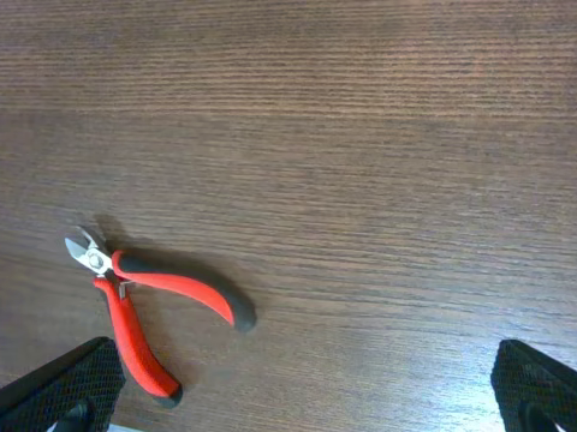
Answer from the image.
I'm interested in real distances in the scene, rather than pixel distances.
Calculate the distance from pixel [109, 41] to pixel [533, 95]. Approx. 0.203 m.
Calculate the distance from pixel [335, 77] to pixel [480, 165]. Approx. 0.077 m.
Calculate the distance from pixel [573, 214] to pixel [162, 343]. Approx. 0.218 m.
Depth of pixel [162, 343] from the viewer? Approx. 0.222 m.
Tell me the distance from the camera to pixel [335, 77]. Approx. 0.180 m.
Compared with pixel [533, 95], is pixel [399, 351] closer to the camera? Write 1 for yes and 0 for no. 0
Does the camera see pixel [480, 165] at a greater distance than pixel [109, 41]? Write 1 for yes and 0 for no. 0
